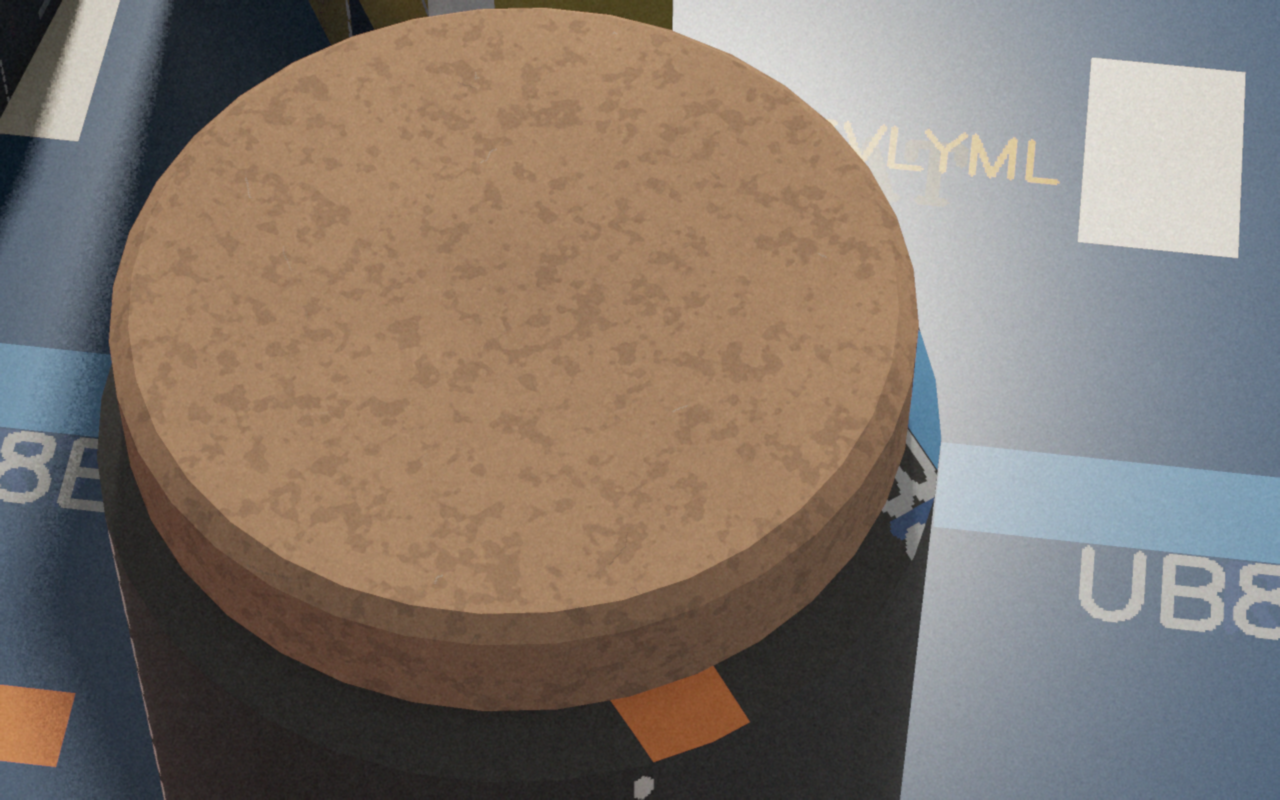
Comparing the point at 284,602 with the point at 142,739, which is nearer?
the point at 284,602

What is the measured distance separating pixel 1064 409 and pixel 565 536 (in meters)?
0.210

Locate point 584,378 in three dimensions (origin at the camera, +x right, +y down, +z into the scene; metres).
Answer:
(-0.005, -0.002, 0.332)

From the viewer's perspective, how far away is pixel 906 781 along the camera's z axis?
482 millimetres

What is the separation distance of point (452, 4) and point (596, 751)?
184 millimetres

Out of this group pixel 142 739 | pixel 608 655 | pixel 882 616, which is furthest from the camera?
pixel 142 739

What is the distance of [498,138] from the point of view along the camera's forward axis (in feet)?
1.145

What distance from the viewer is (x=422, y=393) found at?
331mm

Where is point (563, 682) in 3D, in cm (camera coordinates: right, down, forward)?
(-0.7, 2.5, 32.2)

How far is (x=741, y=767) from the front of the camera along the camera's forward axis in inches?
13.33

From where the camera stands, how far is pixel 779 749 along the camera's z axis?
0.340m

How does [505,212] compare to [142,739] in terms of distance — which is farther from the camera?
[142,739]

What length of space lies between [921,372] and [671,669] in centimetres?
4.7

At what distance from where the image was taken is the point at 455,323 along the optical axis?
13.21 inches

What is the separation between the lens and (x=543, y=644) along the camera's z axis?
317mm

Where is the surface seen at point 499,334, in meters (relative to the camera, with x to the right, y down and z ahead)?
(-0.013, -0.006, 0.335)

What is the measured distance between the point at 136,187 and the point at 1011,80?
0.446 feet

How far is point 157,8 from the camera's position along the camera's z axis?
22.30 inches

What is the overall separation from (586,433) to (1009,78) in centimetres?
24.4

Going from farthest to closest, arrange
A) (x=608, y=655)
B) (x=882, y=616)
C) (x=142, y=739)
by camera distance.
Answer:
(x=142, y=739) → (x=882, y=616) → (x=608, y=655)

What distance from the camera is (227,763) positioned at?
0.347 meters

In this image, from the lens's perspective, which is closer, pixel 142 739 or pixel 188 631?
pixel 188 631

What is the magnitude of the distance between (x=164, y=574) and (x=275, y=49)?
0.765ft
